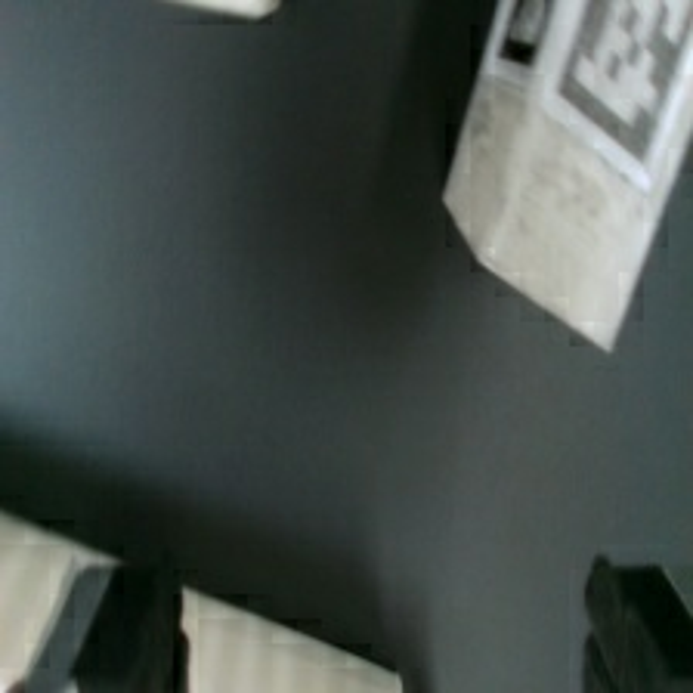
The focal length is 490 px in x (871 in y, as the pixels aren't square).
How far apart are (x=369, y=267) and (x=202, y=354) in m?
0.044

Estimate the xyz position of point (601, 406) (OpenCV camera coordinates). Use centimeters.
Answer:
(6.8, 1.0, 13.4)

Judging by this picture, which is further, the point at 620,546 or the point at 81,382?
the point at 620,546

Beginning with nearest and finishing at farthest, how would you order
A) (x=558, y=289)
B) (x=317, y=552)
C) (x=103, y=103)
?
(x=558, y=289), (x=103, y=103), (x=317, y=552)

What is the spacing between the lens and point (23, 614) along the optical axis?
11.9cm

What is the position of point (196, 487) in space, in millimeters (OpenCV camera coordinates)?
(-42, 22, 132)

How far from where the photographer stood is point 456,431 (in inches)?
5.24

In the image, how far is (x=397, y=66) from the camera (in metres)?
0.112

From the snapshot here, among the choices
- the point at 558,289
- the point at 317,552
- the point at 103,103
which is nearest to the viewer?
the point at 558,289

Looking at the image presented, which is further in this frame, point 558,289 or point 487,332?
point 487,332

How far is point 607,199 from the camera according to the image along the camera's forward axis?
0.284ft

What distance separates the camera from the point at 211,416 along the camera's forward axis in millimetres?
128

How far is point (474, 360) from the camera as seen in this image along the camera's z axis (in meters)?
0.129

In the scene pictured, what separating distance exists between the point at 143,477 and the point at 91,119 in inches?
2.07

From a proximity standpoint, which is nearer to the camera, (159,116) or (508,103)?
(508,103)

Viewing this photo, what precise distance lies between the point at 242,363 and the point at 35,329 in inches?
1.96

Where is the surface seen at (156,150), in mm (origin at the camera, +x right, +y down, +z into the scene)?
(-45, -25, 113)

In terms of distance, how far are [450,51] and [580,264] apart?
4.2 centimetres

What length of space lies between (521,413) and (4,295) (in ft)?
0.432

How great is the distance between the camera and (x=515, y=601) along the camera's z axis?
14.6cm

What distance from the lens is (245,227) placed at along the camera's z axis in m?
0.118

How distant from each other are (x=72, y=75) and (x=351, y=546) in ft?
0.312

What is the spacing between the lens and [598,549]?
14.4 centimetres
